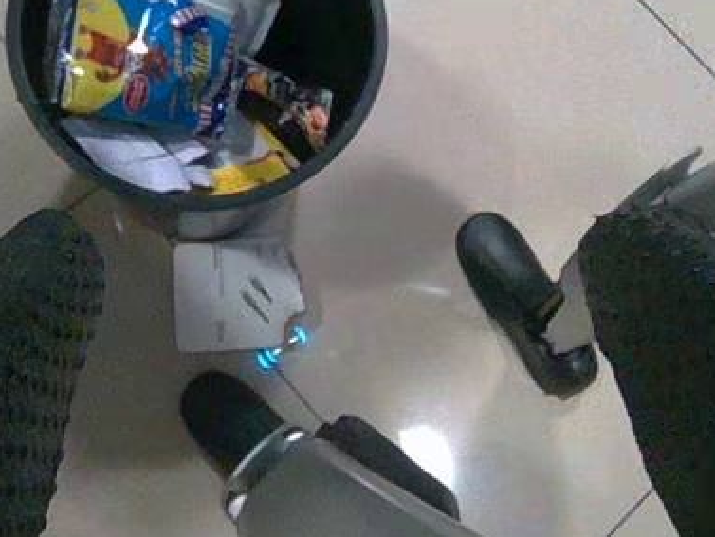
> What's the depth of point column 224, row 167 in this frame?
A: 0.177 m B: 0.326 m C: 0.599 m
C
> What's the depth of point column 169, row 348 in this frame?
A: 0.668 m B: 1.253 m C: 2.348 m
A
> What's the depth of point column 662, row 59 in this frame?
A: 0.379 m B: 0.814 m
B
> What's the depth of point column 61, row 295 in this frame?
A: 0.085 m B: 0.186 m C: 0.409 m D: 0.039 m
A
